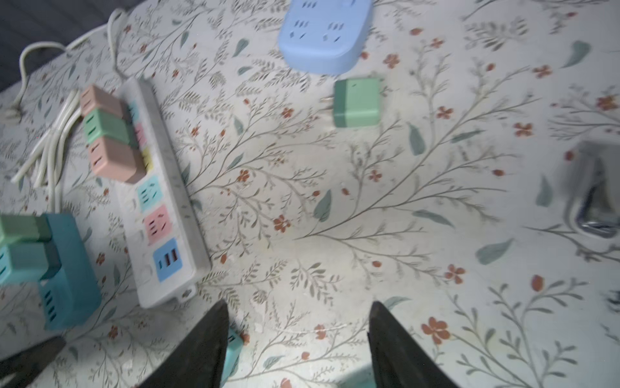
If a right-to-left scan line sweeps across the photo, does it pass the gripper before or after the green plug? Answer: after
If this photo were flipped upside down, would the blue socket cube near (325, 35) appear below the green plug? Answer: yes
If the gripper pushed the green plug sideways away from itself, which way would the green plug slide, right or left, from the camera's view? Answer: right
